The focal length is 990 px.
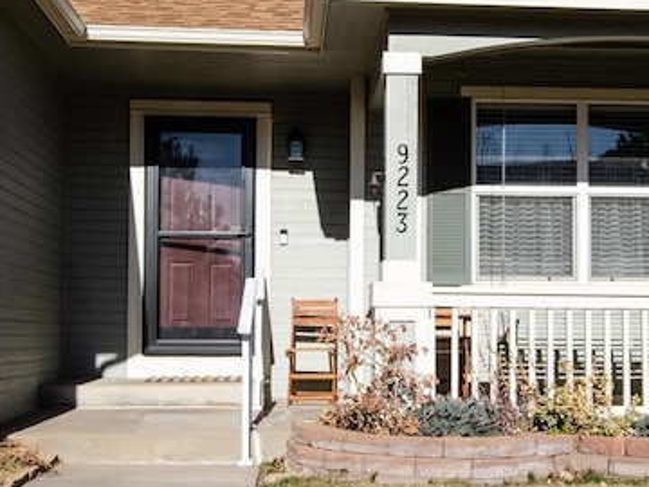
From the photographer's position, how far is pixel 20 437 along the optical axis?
20.5 feet

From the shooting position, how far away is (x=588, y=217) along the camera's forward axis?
7732 mm

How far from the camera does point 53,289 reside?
804 centimetres

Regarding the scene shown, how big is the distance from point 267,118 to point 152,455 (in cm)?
324

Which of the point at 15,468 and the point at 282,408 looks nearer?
the point at 15,468

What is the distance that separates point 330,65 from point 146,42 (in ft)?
4.50

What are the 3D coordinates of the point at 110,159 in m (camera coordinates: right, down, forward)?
(-1.75, -0.69, 8.38)

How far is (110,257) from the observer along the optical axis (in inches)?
328

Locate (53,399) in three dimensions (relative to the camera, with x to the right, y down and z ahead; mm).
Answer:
(-2031, 1175, 7673)

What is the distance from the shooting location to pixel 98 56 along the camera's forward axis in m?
7.67

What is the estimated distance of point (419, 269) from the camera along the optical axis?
6181 millimetres

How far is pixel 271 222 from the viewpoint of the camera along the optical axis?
8.29m

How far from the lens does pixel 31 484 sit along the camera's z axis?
553 cm

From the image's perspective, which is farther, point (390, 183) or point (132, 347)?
point (132, 347)

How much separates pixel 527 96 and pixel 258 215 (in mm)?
2396

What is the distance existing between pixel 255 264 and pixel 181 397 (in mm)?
1339

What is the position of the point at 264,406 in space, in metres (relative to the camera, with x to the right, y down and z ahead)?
(-0.46, 1.25, 7.64)

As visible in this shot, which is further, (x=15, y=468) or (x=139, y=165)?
(x=139, y=165)

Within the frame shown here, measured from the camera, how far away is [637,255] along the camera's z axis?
7.74 m

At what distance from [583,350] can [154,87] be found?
13.4 feet

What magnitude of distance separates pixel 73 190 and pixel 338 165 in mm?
2185
